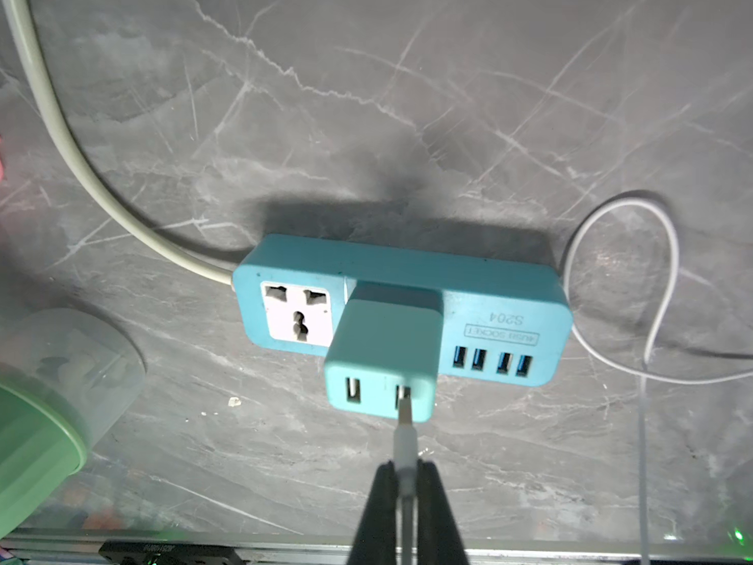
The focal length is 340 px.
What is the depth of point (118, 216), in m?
0.189
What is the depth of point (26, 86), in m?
0.164
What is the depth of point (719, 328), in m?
0.177
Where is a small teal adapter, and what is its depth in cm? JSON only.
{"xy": [363, 300], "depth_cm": 14.3}
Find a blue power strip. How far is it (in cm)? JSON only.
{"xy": [506, 310], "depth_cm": 15.1}
